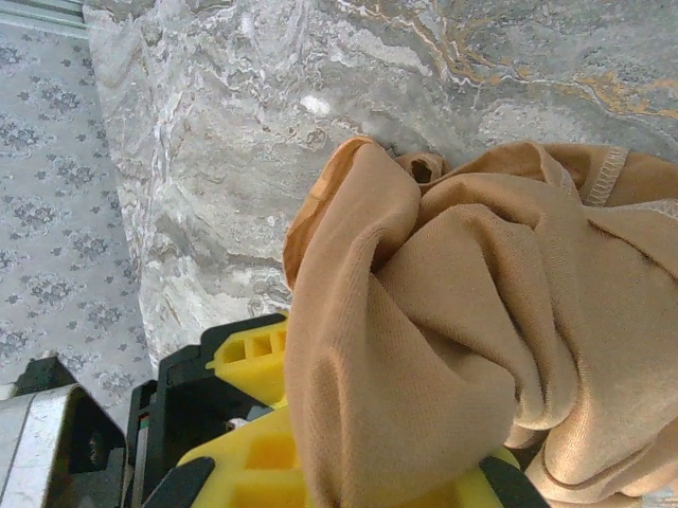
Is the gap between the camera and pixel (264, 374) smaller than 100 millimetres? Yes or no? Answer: no
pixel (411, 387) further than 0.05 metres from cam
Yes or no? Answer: yes
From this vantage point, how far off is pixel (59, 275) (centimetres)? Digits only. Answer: 62.6
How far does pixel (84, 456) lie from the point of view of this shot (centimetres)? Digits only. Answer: 11.7
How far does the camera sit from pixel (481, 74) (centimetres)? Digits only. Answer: 23.2
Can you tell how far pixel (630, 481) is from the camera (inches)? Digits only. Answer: 6.3
